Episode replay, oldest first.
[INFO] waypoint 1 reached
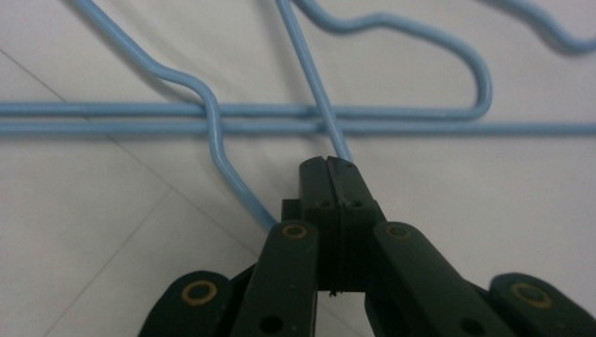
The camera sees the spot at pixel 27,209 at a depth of 4.3 inches.
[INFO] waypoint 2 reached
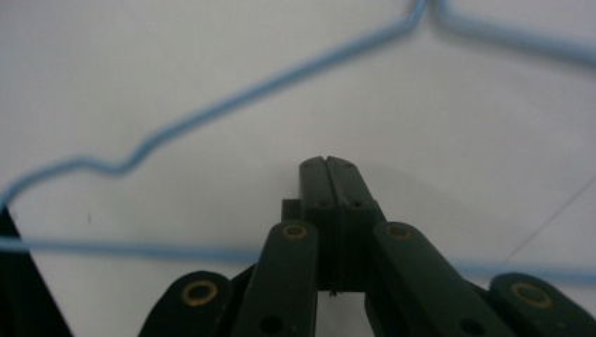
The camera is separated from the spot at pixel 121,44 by 6.1 inches.
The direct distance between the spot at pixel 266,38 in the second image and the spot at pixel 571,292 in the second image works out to 5.9 inches.
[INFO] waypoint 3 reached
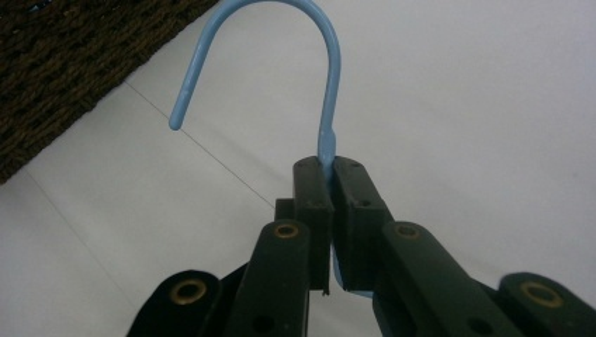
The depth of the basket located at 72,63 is 7.9 inches.
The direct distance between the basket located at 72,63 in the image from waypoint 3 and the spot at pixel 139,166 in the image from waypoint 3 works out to 3.2 inches.
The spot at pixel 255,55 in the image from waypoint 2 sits 5.5 inches from the camera.
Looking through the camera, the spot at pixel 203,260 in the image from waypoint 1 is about 4.5 inches away.
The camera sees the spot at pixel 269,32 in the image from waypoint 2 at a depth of 5.5 inches.
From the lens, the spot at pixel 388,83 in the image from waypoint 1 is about 4.8 inches away.
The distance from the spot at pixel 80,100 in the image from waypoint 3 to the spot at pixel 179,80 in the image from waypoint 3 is 2.7 inches.
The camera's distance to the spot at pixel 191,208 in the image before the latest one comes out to 5.1 inches.
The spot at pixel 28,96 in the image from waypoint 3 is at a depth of 7.5 inches.
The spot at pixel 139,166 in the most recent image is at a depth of 8.0 inches.
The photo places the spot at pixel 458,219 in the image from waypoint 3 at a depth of 6.7 inches.
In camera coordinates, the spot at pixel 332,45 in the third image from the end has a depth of 4.8 inches.
